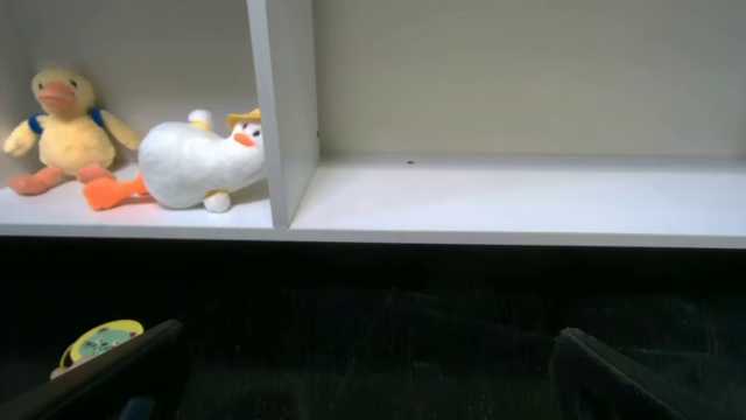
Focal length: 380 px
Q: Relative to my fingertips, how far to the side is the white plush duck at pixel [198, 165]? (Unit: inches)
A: left: 5.8 inches
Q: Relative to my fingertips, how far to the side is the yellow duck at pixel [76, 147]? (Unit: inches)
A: left: 11.9 inches
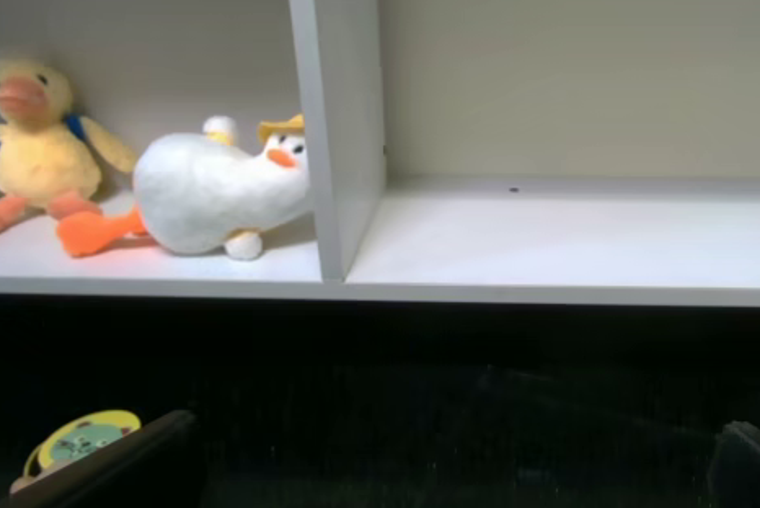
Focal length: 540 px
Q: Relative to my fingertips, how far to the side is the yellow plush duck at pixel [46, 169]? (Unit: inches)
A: left: 11.9 inches
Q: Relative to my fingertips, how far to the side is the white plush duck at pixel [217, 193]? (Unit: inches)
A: left: 5.8 inches
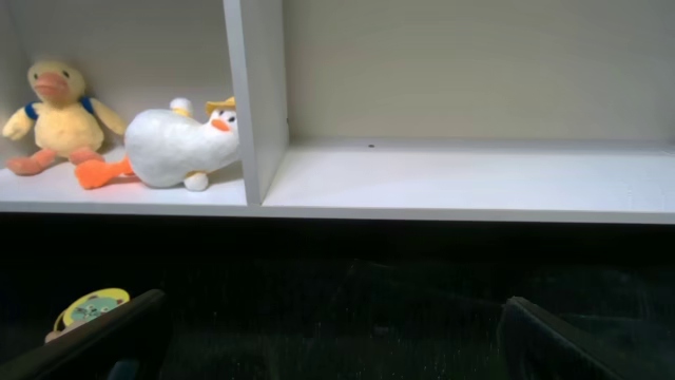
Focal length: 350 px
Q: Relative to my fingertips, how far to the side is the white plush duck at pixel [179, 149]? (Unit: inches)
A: left: 5.8 inches
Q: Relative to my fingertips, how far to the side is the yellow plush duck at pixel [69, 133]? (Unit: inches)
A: left: 11.9 inches
